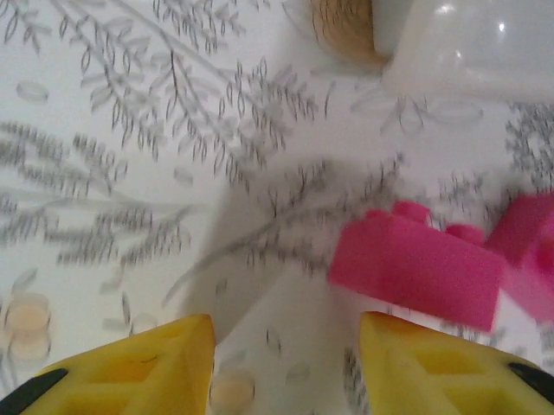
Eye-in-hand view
Q: Give me the depth of point (383, 360). (Unit: cm) No need to be exact.
A: 7 cm
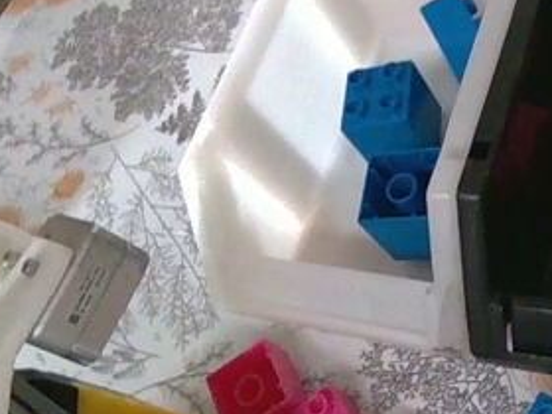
Q: Give me the depth of point (448, 85). (Unit: cm) No need to be exact.
A: 36 cm
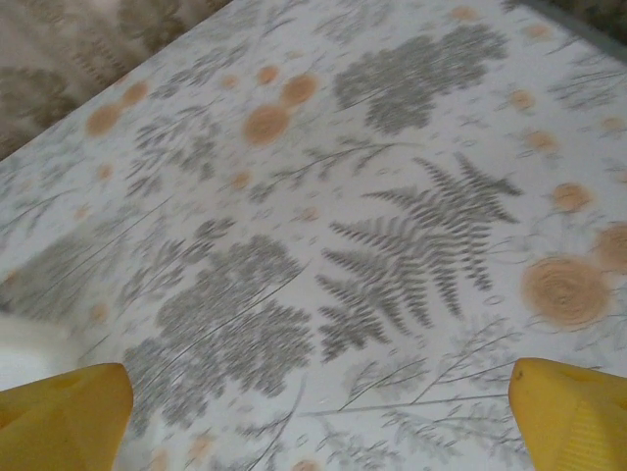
Q: Give me the depth of point (391, 260). (Unit: cm) No need to be exact.
A: 24 cm
